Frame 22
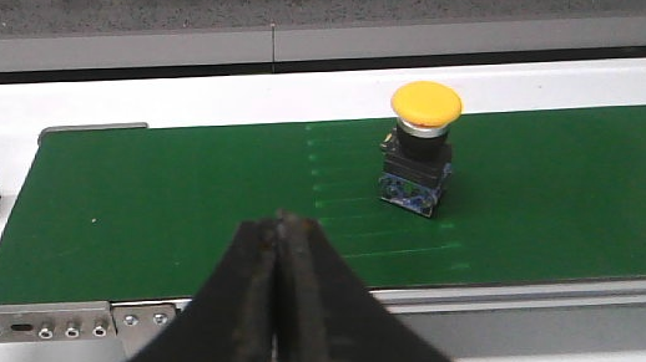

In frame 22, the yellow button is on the right.
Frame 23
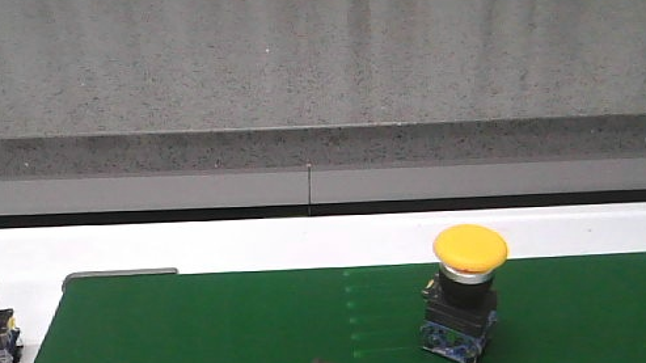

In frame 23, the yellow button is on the right.
